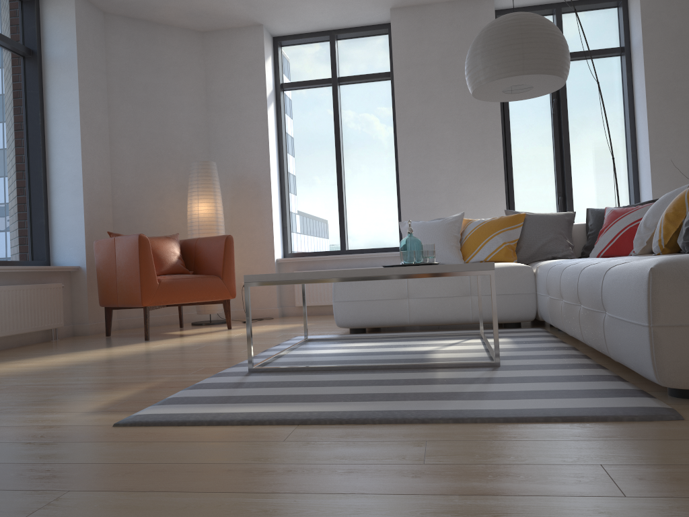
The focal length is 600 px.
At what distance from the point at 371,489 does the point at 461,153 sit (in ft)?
16.1

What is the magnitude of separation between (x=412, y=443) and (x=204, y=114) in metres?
5.33

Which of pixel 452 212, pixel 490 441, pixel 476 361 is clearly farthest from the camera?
pixel 452 212

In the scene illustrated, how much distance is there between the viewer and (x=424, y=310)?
13.0 ft

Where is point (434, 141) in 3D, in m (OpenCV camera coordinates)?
(0.87, -1.14, 5.80)

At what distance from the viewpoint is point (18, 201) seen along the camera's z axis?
503 centimetres

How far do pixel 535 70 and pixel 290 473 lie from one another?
107 inches

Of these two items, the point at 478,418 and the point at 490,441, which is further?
the point at 478,418

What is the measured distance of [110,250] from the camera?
4.69 meters

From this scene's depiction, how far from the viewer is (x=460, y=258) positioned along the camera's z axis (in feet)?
14.9

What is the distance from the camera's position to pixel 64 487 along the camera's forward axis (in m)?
1.30

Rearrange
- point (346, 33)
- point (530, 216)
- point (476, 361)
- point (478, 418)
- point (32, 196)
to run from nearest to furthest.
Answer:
point (478, 418), point (476, 361), point (530, 216), point (32, 196), point (346, 33)

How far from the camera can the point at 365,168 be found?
6381mm

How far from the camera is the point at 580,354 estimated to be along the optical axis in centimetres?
268

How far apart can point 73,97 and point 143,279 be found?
195 cm

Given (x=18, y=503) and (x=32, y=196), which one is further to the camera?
(x=32, y=196)

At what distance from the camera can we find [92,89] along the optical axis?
539cm

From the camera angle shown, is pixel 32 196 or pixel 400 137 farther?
pixel 400 137

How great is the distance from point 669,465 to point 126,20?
19.6ft

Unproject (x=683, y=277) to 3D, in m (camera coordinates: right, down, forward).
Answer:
(0.98, 0.05, 1.73)

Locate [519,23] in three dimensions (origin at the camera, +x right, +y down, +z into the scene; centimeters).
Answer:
(96, -130, 330)

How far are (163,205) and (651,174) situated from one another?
4.62 metres

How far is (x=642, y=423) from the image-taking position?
1.57 m
